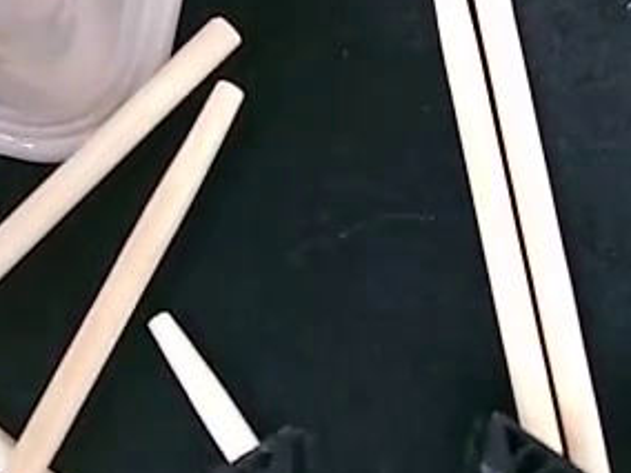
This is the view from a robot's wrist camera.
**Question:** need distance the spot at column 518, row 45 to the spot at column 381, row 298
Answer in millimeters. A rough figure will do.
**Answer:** roughly 48 mm

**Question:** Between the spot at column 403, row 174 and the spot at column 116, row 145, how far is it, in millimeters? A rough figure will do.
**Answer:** roughly 46 mm

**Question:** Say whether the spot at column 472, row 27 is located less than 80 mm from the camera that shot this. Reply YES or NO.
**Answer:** NO

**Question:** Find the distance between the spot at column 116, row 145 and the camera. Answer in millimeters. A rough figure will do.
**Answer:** roughly 164 mm

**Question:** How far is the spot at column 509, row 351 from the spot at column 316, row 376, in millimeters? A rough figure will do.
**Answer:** roughly 31 mm

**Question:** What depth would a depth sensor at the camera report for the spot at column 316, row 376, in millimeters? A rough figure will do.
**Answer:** roughly 160 mm

